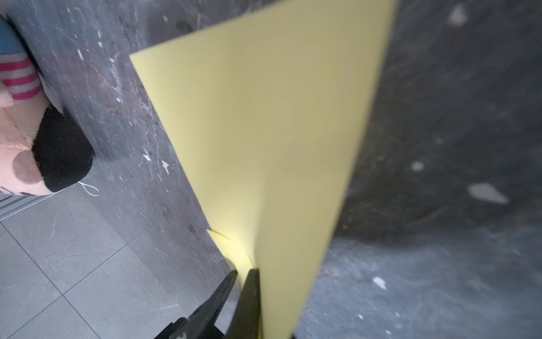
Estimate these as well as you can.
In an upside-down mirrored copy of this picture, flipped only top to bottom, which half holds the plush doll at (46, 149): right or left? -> left
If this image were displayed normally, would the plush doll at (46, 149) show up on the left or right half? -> left
